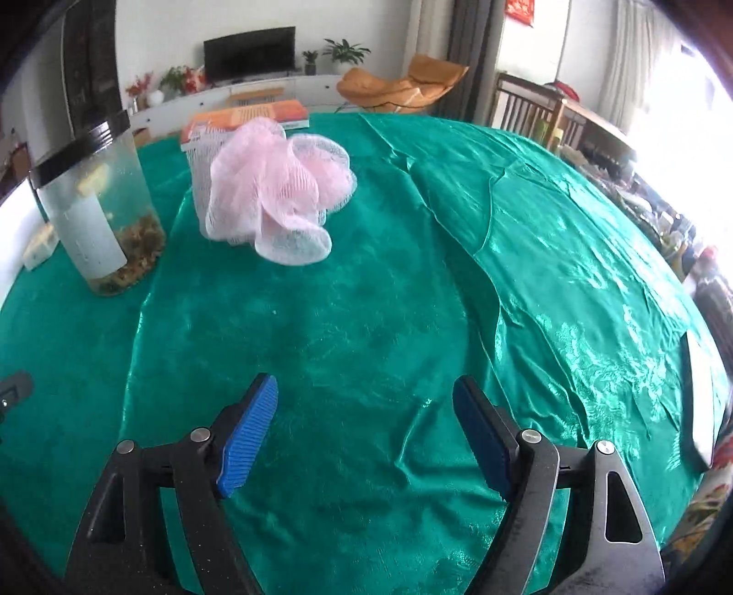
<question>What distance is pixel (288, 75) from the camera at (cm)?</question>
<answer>193.8 cm from the camera.</answer>
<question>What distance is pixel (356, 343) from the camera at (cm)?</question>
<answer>14.1 cm from the camera.</answer>
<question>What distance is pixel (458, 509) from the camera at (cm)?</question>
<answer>9.0 cm from the camera.</answer>
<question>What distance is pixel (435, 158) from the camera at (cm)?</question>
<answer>31.0 cm from the camera.</answer>
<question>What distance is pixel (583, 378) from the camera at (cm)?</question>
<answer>13.1 cm from the camera.</answer>
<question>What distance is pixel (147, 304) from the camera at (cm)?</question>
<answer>14.5 cm from the camera.</answer>
